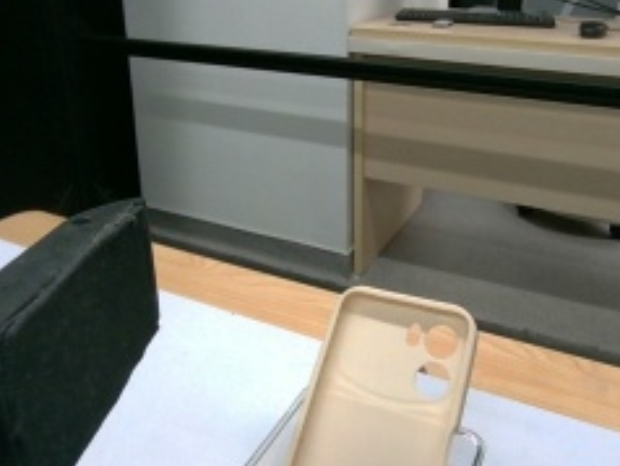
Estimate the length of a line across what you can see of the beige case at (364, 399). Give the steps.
True size ≈ 8.1 cm
Edge pixels: (310, 386), (460, 422)
Apparent size = √((460 − 310)² + (422 − 386)²) = 154 px
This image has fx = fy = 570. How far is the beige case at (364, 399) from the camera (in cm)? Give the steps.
Distance = focal length × true size ÷ apparent size = 570 × 8.1 ÷ 154 = 30.0 cm
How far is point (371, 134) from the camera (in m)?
1.557
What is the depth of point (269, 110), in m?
1.626
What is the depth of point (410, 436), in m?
0.283
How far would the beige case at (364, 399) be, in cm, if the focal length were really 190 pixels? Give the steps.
Distance = focal length × true size ÷ apparent size = 190 × 8.1 ÷ 154 = 10.0 cm
